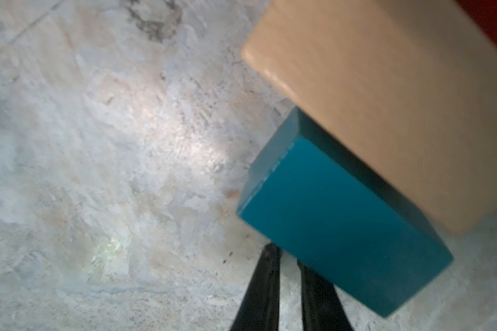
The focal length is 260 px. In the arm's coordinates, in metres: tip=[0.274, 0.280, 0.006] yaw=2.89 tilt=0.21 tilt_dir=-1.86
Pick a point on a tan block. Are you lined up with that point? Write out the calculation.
Tan block: pixel (367, 89)
Where the gripper would land: (286, 270)
Gap right in the picture ≈ 0.016 m
Gap up in the picture ≈ 0.067 m
Picture right, in the arm's axes = (cos(yaw), sin(yaw)) = (cos(2.89), sin(2.89)) = (-0.969, 0.249)
Picture up, in the arm's axes = (-sin(yaw), cos(yaw)) = (-0.249, -0.969)
Move = gap right × picture right + gap up × picture up = 0.016 × (-0.969, 0.249) + 0.067 × (-0.249, -0.969) = (-0.032, -0.061) m
New position = tip + move = (0.274, 0.280) + (-0.032, -0.061) = (0.242, 0.219) m
Distance to move = √((-0.032)² + (-0.061)²) = 0.069 m
Lined up (within 0.02 m)? 0.069 ≥ 0.02, so no
